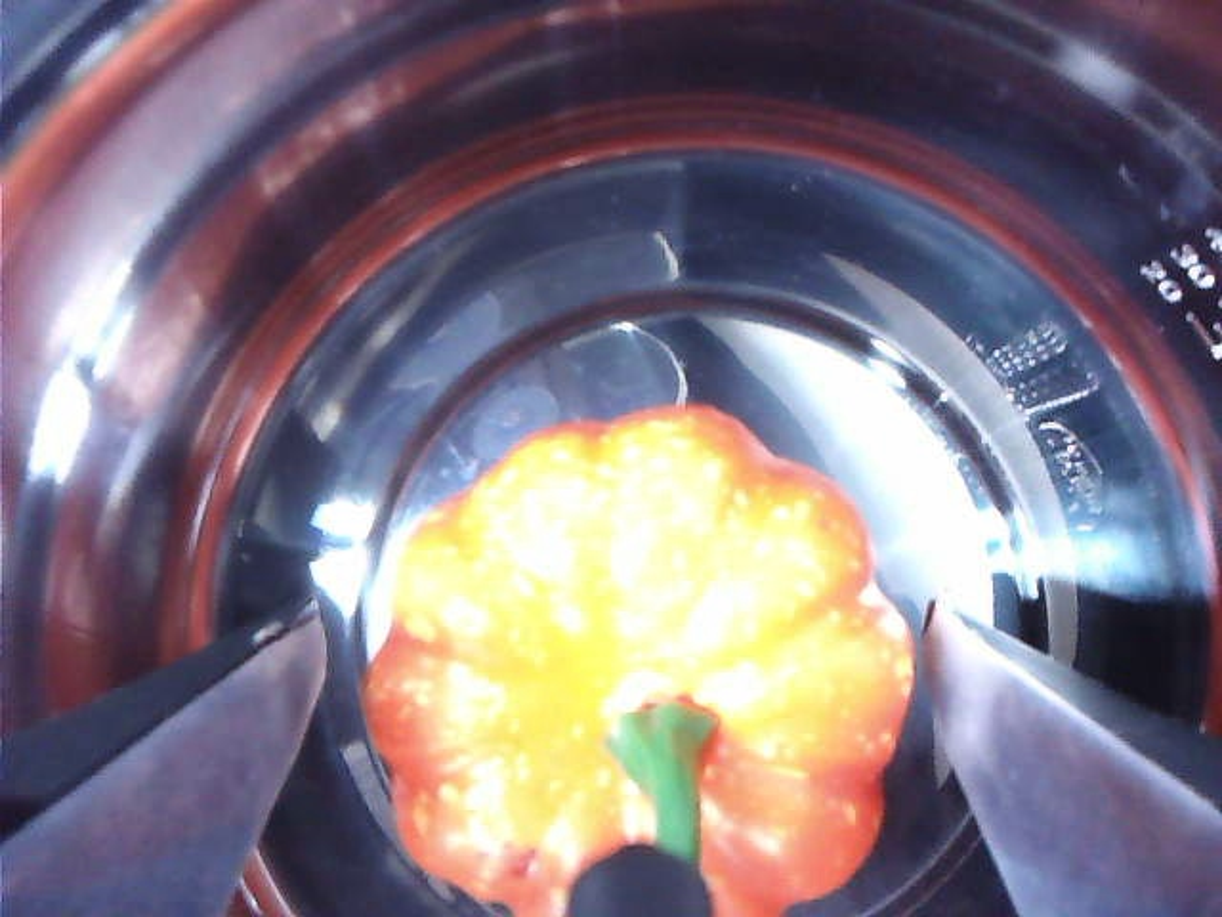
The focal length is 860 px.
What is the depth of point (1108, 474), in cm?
15.0
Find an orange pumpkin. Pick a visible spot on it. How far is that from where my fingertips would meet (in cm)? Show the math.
Where the fingertips would meet: pixel (625, 622), depth ≈ 13.4 cm
Orange pumpkin: pixel (629, 535), depth ≈ 10.7 cm
Forward = object depth - fingertip depth = 10.7 - 13.4 = -2.7 cm
Right of the fingertips ≈ 0.0 cm
Down from the fingertips ≈ -1.6 cm
Total distance = sqrt(forward^2 + right^2 + down^2) = sqrt((-2.7)^2 + 0.0^2 + (-1.6)^2) = 3.1 cm
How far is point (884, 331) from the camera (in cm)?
16.8
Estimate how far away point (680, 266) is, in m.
0.167
